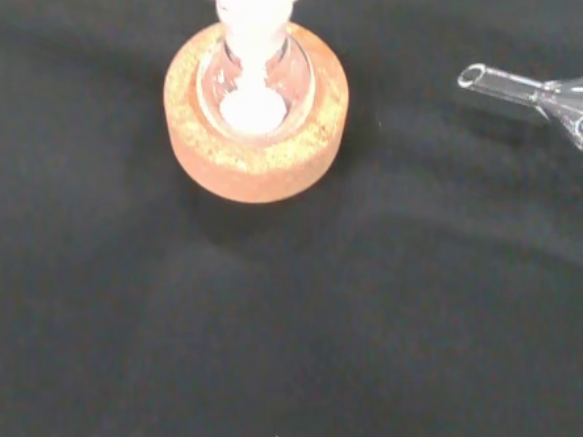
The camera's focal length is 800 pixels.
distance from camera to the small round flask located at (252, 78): 12.8 inches
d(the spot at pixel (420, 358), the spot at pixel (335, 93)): 4.6 inches
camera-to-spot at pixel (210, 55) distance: 13.2 inches
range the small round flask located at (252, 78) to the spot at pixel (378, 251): 3.6 inches
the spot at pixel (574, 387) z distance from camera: 12.8 inches
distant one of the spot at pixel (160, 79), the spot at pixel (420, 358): the spot at pixel (160, 79)
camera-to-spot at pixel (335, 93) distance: 13.6 inches
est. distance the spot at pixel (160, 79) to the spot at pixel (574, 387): 8.8 inches
